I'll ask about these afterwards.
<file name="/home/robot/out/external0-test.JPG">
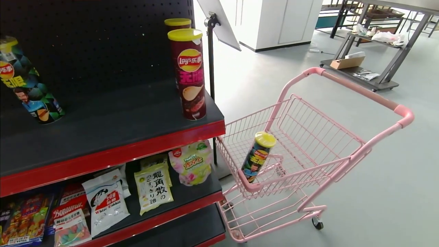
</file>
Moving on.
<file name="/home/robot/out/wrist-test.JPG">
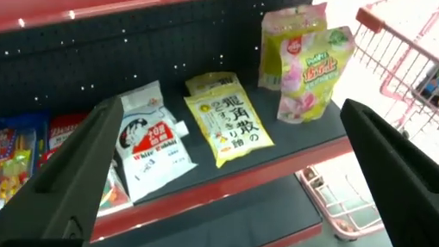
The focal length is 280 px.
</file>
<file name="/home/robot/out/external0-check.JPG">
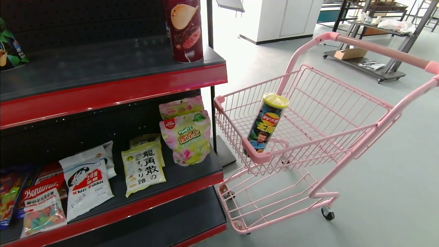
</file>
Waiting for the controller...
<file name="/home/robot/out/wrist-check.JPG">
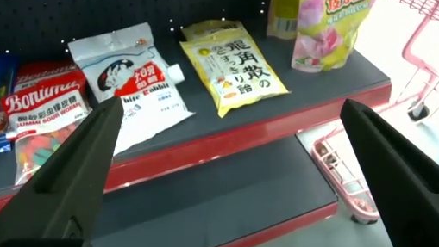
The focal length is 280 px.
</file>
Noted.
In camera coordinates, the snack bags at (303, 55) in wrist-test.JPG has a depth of 54.7 centimeters.
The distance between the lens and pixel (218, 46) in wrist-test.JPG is 67.9 centimeters.
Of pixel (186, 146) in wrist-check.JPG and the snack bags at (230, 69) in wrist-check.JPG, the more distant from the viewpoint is the snack bags at (230, 69) in wrist-check.JPG.
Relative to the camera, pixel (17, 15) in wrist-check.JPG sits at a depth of 46.5 centimeters.
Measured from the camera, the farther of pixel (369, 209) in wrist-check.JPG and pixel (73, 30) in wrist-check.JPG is pixel (369, 209) in wrist-check.JPG.
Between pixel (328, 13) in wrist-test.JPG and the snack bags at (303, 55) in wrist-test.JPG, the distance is 30.6 centimeters.
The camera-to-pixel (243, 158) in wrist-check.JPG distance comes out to 85.1 centimeters.
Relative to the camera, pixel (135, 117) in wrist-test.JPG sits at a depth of 57.2 centimeters.
